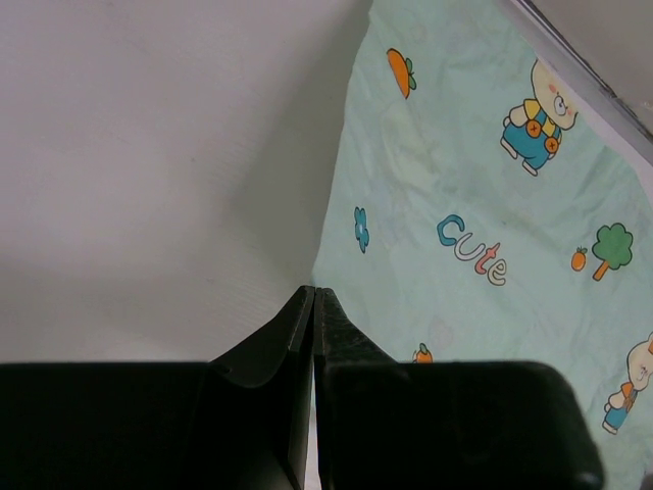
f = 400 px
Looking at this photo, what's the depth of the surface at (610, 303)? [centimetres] 40.2 centimeters.
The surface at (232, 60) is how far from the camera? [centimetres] 25.2 centimeters.
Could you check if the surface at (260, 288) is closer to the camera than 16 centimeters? No.
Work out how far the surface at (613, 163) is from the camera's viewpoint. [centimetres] 39.5 centimeters.
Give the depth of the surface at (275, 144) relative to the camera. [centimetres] 26.6 centimeters.
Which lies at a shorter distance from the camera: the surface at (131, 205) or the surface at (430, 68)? The surface at (131, 205).
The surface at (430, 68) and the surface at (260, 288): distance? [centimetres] 21.1 centimeters.
